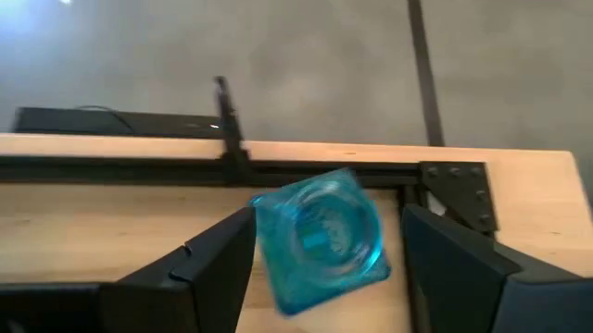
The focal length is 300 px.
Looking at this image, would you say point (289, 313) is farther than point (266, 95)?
No

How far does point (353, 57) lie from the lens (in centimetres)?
137.4

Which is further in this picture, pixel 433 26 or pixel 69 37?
pixel 433 26

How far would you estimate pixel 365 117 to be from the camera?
128.5 cm

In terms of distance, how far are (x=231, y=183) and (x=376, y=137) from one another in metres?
1.089

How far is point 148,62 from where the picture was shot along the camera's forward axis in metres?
1.250

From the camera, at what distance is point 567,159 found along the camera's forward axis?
30.0 cm

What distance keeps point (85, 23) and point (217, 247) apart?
1634mm

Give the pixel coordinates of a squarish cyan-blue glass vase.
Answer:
(319, 238)

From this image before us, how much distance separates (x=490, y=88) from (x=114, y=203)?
159.3 cm

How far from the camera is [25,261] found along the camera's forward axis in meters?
0.229

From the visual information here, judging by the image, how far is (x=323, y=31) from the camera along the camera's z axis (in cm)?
140.1

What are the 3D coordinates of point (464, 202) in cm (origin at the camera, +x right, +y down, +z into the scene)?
(13.6, 2.9, 25.0)

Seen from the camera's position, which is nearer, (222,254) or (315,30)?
(222,254)

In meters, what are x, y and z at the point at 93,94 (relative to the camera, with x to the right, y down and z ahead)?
(-0.826, -0.286, 1.181)

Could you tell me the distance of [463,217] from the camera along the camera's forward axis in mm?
246

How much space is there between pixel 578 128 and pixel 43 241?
1857 millimetres

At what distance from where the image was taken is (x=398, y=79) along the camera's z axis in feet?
4.466
